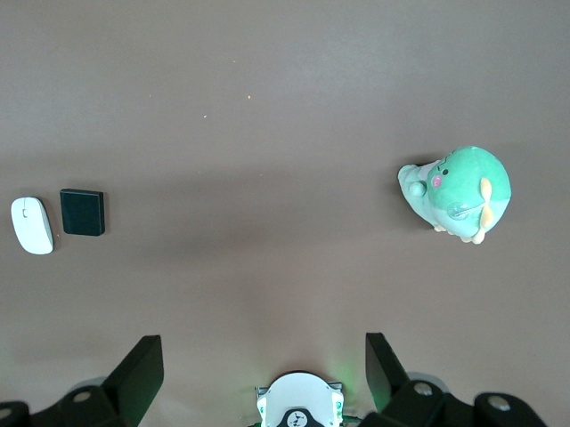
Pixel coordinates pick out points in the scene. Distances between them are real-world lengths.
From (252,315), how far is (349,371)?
243 millimetres

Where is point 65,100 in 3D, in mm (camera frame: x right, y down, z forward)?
(-381, -198, 588)

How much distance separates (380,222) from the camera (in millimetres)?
635

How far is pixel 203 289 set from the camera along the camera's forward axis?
2.242ft

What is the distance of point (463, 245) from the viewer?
2.111 feet

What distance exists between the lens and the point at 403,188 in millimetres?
574

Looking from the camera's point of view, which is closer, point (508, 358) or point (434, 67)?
point (434, 67)

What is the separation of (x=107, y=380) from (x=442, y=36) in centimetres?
62.9

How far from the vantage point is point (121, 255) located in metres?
0.668

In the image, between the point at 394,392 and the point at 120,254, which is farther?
the point at 120,254

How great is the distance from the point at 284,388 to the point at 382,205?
0.426 m

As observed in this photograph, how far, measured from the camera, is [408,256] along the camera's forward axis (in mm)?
652

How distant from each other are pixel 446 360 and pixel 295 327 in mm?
326

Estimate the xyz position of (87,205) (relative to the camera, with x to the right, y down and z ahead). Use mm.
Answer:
(-364, -18, 625)

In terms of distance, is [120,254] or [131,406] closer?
[131,406]

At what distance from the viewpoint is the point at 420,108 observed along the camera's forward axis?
22.68 inches

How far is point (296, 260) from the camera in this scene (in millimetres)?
660

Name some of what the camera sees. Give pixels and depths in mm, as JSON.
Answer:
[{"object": "plush dinosaur", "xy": [459, 190], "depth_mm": 443}, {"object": "phone", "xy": [83, 213], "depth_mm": 629}, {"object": "mouse", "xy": [33, 225], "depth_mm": 636}]
